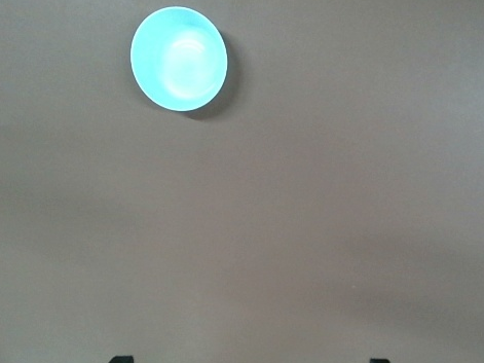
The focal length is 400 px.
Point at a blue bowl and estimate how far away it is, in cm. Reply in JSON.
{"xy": [178, 45], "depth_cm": 51.8}
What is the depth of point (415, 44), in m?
0.512
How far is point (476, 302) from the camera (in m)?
0.616
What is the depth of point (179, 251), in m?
0.607
